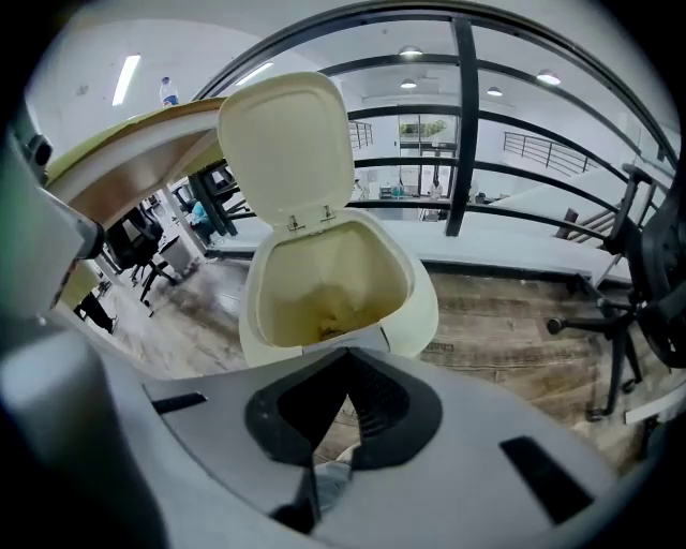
Q1. Which would the camera see as farther away: the spot at pixel (294, 137) or the spot at pixel (302, 245)?
A1. The spot at pixel (302, 245).

Q2. Is the spot at pixel (353, 173) nearer than 10 centimeters to the camera or not?
A2. No.

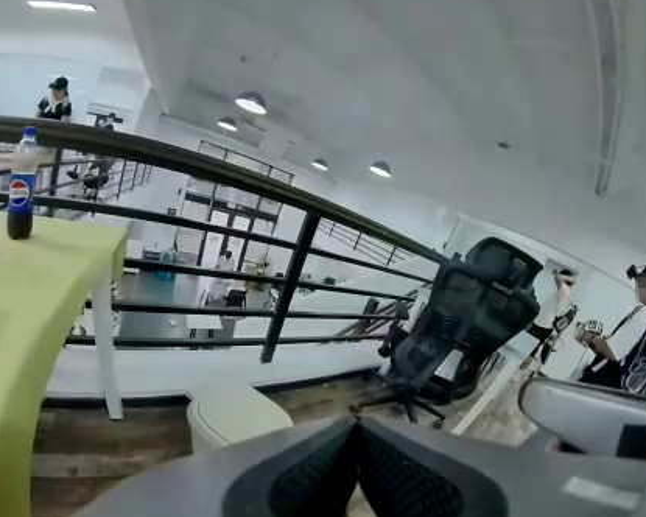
Q3. Which would the camera see as farther away: the spot at pixel (430, 267) or the spot at pixel (201, 368)?
A3. The spot at pixel (430, 267).

Q4. Is the spot at pixel (372, 388) nearer than 200 centimeters to the camera or not?
A4. Yes.

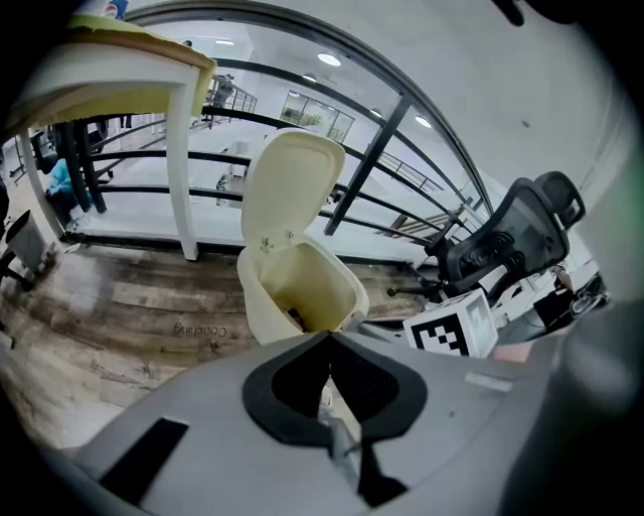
Q5. Which would the camera see as farther away: the spot at pixel (260, 233) or the spot at pixel (423, 318)?
A5. The spot at pixel (260, 233).

Q6. Is the spot at pixel (240, 349) nearer than 100 centimeters to the camera or not?
A6. Yes.

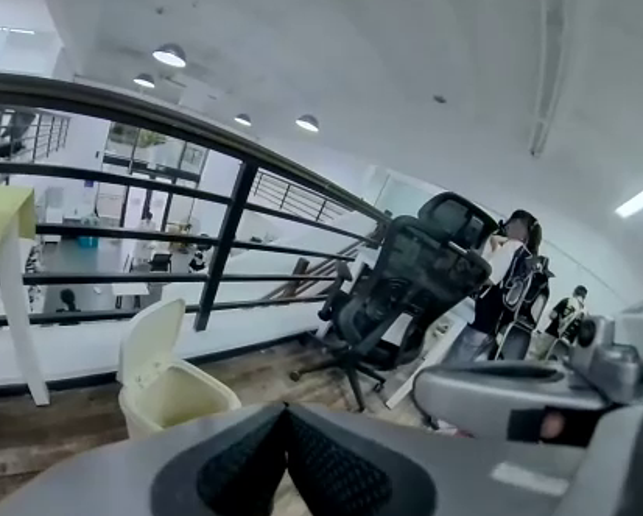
Q7. Which would the camera see as farther away: the spot at pixel (176, 306) or the spot at pixel (449, 103)?
A7. The spot at pixel (449, 103).

Q8. Is the spot at pixel (371, 367) nearer than 90 centimeters to the camera or not?
A8. No.

